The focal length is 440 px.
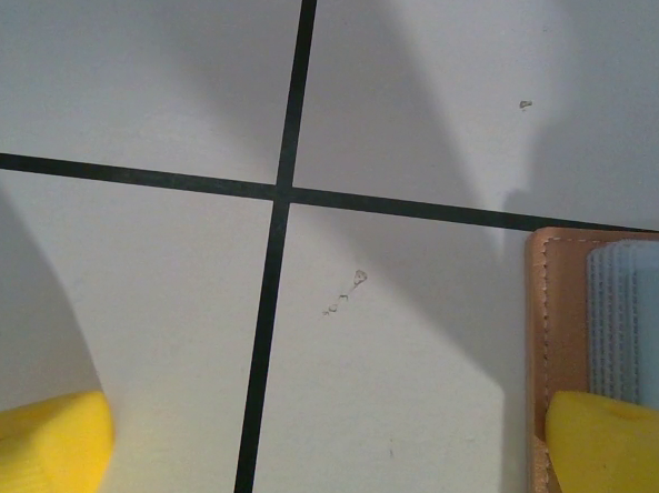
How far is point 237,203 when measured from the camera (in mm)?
104

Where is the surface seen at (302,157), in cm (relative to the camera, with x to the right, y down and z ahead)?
(-0.7, -2.2, 10.7)

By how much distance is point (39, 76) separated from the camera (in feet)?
0.355

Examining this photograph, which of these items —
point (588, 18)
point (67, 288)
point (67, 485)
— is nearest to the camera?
point (67, 485)

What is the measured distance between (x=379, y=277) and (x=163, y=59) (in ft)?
0.253

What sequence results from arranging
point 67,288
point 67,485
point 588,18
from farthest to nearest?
1. point 588,18
2. point 67,288
3. point 67,485

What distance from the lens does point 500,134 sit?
0.111 meters

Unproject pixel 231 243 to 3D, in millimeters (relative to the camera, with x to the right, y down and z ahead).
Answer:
(-23, -1, 102)

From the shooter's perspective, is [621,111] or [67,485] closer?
[67,485]

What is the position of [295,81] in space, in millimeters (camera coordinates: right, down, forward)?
(-9, -42, 111)

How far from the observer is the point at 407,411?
0.318 feet

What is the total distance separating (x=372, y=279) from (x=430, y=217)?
2.1 centimetres

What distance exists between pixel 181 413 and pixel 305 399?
0.089ft

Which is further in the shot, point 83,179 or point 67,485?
point 83,179

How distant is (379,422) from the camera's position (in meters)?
0.096

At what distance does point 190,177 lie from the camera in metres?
0.105

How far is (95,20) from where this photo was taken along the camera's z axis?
11.2 centimetres

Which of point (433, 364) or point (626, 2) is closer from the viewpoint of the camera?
point (433, 364)

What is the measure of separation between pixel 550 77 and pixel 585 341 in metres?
0.067

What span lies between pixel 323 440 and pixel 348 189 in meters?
0.057

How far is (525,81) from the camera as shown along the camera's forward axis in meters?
0.114

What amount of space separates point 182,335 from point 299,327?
26 millimetres

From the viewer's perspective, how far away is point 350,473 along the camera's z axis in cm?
9.4
